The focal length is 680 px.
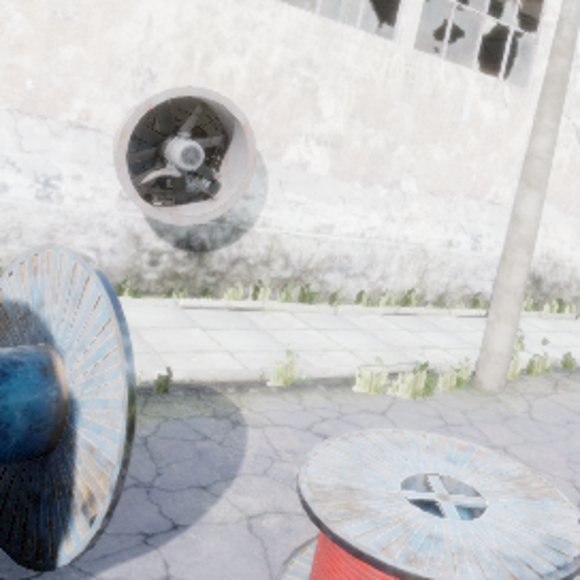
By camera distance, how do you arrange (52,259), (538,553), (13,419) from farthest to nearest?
1. (52,259)
2. (13,419)
3. (538,553)

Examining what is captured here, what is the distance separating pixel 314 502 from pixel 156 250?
807cm

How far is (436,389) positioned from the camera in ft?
32.9

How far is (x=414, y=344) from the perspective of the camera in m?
12.0

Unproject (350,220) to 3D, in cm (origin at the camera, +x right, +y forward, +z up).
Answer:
(127, 1375, 143)

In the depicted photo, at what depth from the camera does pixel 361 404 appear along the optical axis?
9.03 metres

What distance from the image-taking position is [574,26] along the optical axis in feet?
30.0

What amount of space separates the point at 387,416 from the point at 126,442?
15.7ft

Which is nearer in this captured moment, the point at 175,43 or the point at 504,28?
the point at 175,43

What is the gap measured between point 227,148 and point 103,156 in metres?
2.12

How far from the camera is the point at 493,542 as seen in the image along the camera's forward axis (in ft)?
14.9

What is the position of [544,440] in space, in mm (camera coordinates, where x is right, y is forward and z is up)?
(3303, 8740, -1921)

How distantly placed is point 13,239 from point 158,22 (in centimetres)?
392

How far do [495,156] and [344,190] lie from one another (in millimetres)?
4134

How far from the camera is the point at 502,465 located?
5.64 m

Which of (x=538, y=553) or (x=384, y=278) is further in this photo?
(x=384, y=278)

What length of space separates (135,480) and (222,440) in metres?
1.15

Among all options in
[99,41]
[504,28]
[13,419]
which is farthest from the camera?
[504,28]

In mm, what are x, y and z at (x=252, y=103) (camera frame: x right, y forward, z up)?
(-620, 12100, 3329)

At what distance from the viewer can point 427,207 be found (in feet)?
47.8

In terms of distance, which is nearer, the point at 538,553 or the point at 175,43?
the point at 538,553

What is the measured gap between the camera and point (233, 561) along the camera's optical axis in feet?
18.5

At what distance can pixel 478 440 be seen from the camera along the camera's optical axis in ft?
27.7
